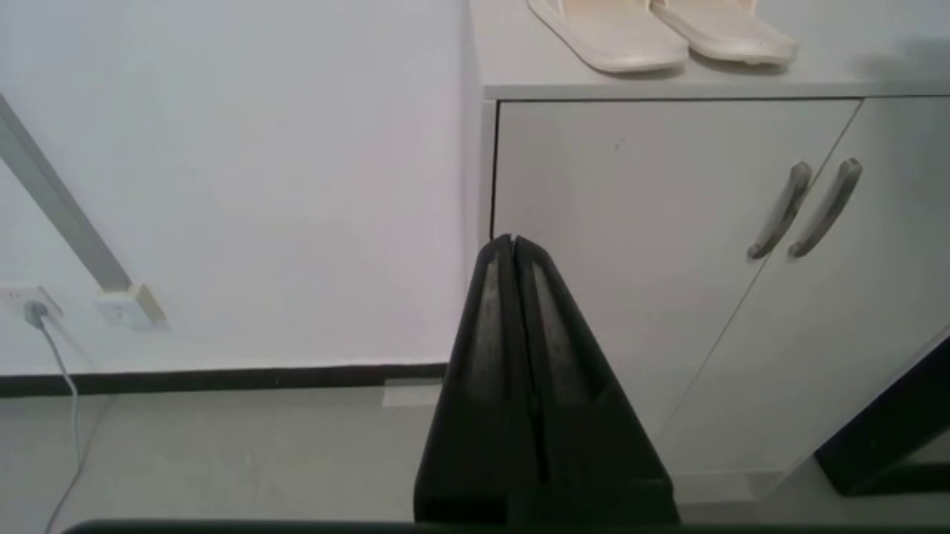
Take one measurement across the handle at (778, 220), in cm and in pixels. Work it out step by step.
Physical size: about 6.8 cm
Opposite edges: (758, 259), (808, 166)
Apparent size = sqrt((808 - 758)^2 + (259 - 166)^2) = 106 px
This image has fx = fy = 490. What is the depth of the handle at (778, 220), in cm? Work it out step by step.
Depth = focal length * physical size / apparent size = 490 * 6.8 / 106 = 31.4 cm
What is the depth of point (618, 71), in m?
0.251
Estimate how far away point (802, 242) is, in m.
0.329
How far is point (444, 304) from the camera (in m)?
0.675
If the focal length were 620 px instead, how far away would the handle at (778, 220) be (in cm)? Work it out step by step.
Depth = focal length * physical size / apparent size = 620 * 6.8 / 106 = 39.8 cm
